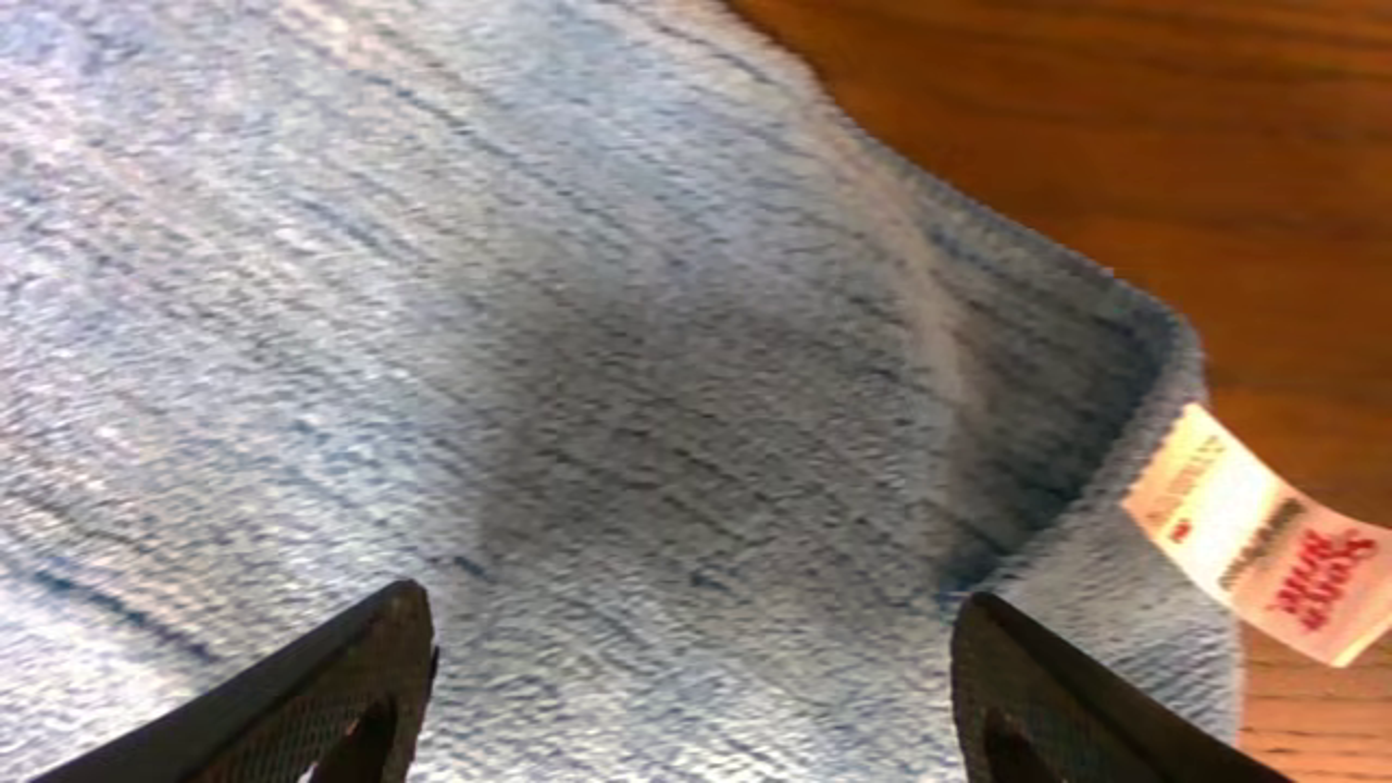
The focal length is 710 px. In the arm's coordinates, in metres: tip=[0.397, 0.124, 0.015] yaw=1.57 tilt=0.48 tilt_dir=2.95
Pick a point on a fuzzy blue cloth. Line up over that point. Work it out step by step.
Fuzzy blue cloth: at (501, 316)
Going straight down, the gripper lands at: (674, 599)
Offset right in the image: about -0.029 m
Offset up in the image: about 0.047 m
Image right, in the arm's axes = (cos(yaw), sin(yaw)) = (cos(1.57), sin(1.57)) = (0.001, 1.000)
Image up, in the arm's axes = (-sin(yaw), cos(yaw)) = (-1.000, 0.001)
Move = offset right * image right + offset up * image up = -0.029 * (0.001, 1.000) + 0.047 * (-1.000, 0.001) = (-0.047, -0.029) m
Target = tip + move = (0.397, 0.124) + (-0.047, -0.029) = (0.350, 0.095) m
Length of the move = sqrt((-0.047)^2 + (-0.029)^2) = 0.055 m
Lined up before the move (within 0.02 m)? 0.055 >= 0.02, so no
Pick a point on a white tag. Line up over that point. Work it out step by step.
White tag: at (1277, 555)
Going straight down, the gripper lands at: (674, 599)
Offset right in the image: about 0.112 m
Offset up in the image: about 0.006 m
Image right, in the arm's axes = (cos(yaw), sin(yaw)) = (cos(1.57), sin(1.57)) = (0.001, 1.000)
Image up, in the arm's axes = (-sin(yaw), cos(yaw)) = (-1.000, 0.001)
Move = offset right * image right + offset up * image up = 0.112 * (0.001, 1.000) + 0.006 * (-1.000, 0.001) = (-0.006, 0.112) m
Target = tip + move = (0.397, 0.124) + (-0.006, 0.112) = (0.391, 0.236) m
Length of the move = sqrt((-0.006)^2 + 0.112^2) = 0.112 m
Lined up before the move (within 0.02 m)? 0.112 >= 0.02, so no
